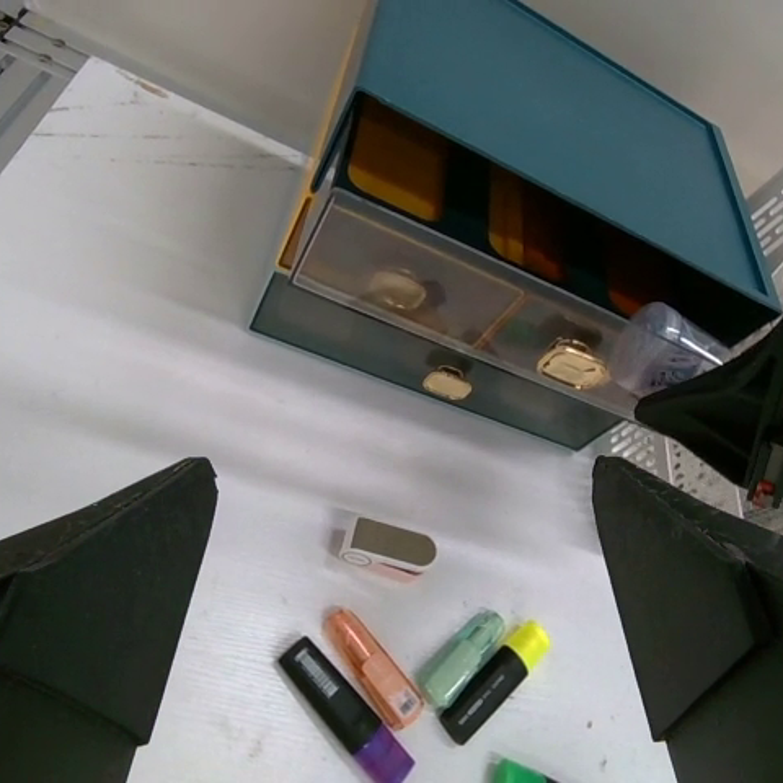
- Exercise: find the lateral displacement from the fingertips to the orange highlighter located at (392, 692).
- 14 mm left.
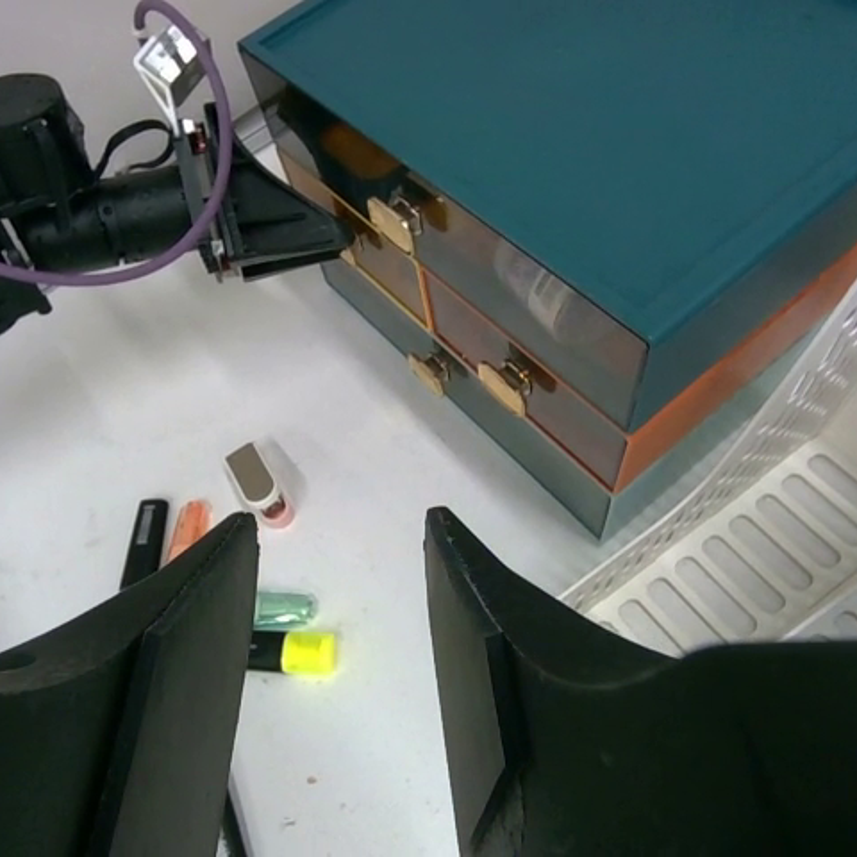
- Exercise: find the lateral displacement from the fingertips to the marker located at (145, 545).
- 159 mm left.
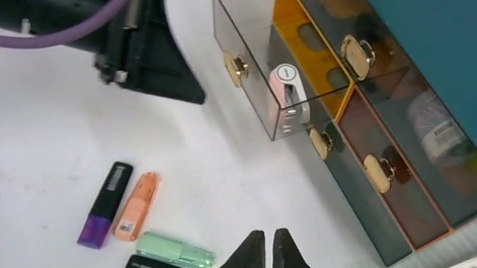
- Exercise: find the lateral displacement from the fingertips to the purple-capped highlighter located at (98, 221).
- 197 mm left.
